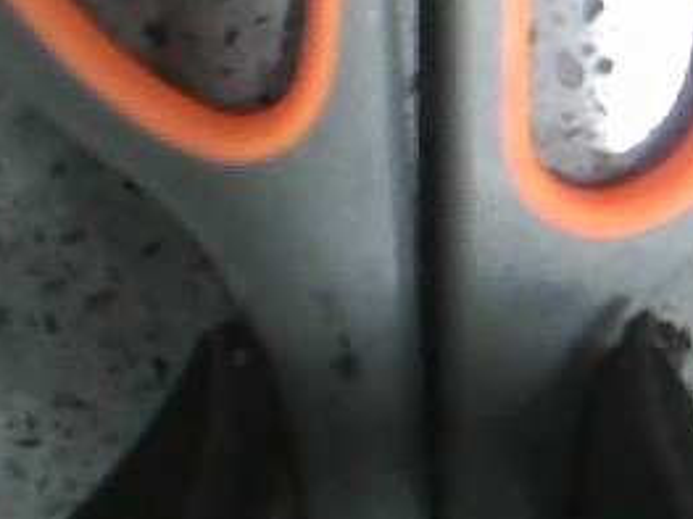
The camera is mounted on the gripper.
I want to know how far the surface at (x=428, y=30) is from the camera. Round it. 11 cm
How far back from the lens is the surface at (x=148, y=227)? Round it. 12 cm
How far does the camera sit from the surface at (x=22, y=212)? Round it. 12 cm
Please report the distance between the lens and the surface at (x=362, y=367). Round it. 11 cm
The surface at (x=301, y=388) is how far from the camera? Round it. 11 cm
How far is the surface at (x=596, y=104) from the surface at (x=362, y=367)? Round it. 3 cm
